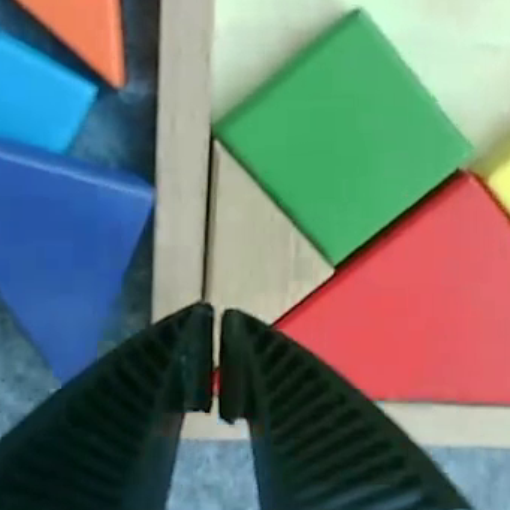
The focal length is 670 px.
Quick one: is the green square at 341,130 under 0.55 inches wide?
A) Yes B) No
B
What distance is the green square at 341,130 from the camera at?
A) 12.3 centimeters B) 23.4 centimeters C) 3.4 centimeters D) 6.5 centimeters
A
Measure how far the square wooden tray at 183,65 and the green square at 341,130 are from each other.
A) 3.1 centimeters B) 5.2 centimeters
A
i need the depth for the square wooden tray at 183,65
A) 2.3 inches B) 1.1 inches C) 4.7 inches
C
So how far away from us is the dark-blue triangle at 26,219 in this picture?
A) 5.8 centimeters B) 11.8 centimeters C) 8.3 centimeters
B
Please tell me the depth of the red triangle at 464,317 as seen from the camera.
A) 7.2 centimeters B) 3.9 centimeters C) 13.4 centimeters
C
